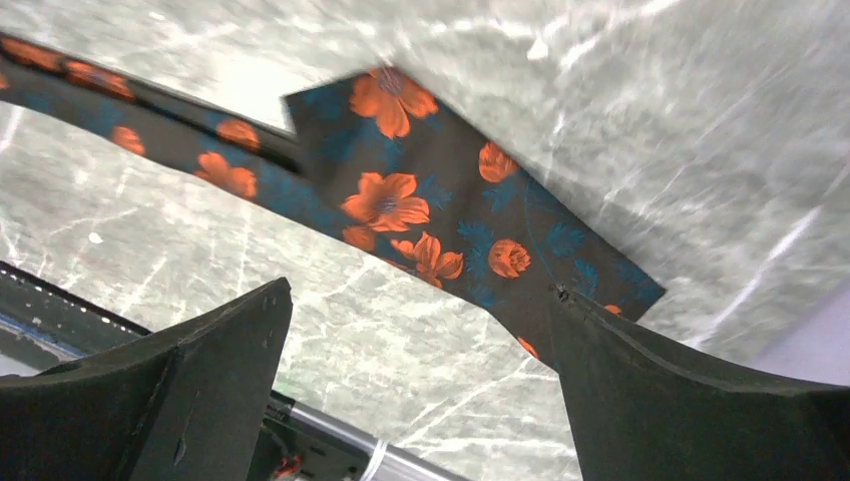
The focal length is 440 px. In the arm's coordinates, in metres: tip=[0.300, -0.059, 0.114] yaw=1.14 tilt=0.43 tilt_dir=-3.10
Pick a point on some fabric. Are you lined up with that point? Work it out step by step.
Fabric: pixel (394, 179)
Spot straight below the gripper: (460, 190)
Error right in the image ≈ -0.036 m
Error up in the image ≈ 0.004 m
Image right, in the arm's axes = (cos(yaw), sin(yaw)) = (cos(1.14), sin(1.14)) = (0.418, 0.909)
Image up, in the arm's axes = (-sin(yaw), cos(yaw)) = (-0.909, 0.418)
Move = error right · image right + error up · image up = -0.036 · (0.418, 0.909) + 0.004 · (-0.909, 0.418) = (-0.019, -0.031) m
New position = tip + move = (0.300, -0.059) + (-0.019, -0.031) = (0.281, -0.090) m
Length of the move = √((-0.019)² + (-0.031)²) = 0.036 m
Lined up (within 0.02 m)? 0.036 ≥ 0.02, so no
